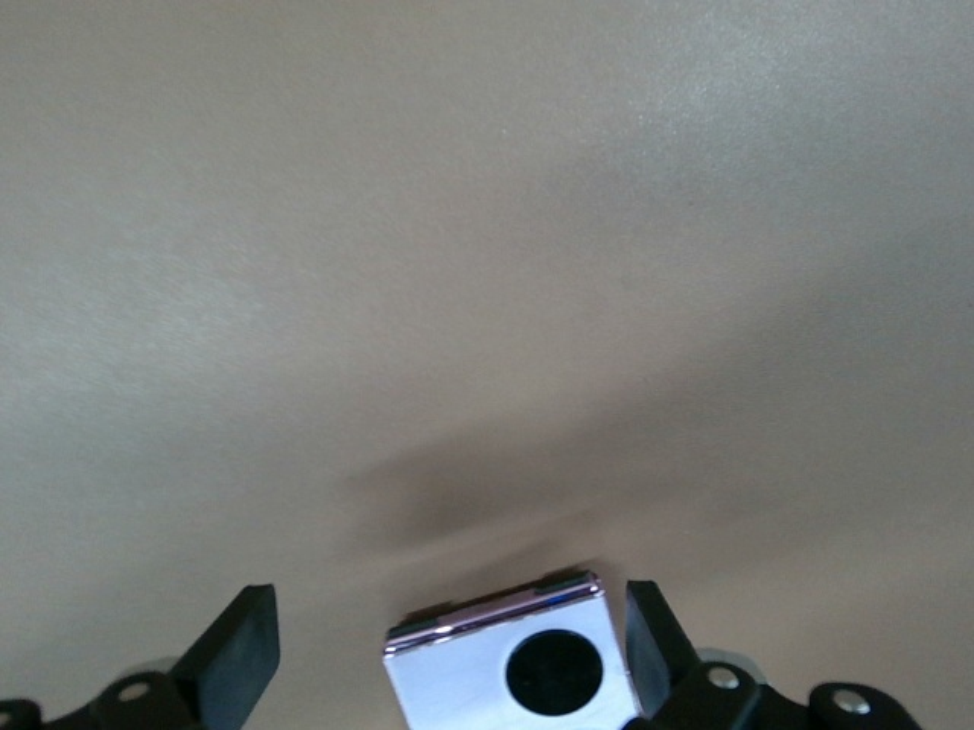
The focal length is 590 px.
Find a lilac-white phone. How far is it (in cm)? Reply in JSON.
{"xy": [510, 669], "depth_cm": 19.0}
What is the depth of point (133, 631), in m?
0.196
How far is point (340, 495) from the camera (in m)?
0.190
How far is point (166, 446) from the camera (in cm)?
18.5
